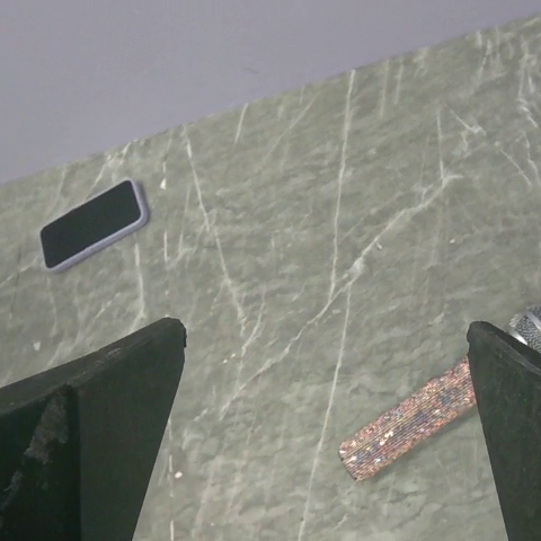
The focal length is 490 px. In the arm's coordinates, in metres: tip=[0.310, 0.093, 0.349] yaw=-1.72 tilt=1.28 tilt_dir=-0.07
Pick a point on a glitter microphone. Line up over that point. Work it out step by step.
Glitter microphone: at (443, 399)
Going straight down, the gripper lands at: (432, 423)
Error right in the image ≈ 0.011 m
Error up in the image ≈ 0.020 m
Image right, in the arm's axes = (cos(yaw), sin(yaw)) = (cos(-1.72), sin(-1.72)) = (-0.149, -0.989)
Image up, in the arm's axes = (-sin(yaw), cos(yaw)) = (0.989, -0.149)
Move = error right × image right + error up × image up = 0.011 × (-0.149, -0.989) + 0.020 × (0.989, -0.149) = (0.018, -0.014) m
Goal = tip + move = (0.310, 0.093) + (0.018, -0.014) = (0.328, 0.079) m
Length of the move = √(0.018² + (-0.014)²) = 0.023 m
Already lined up (within 0.02 m)? 0.023 ≥ 0.02, so no
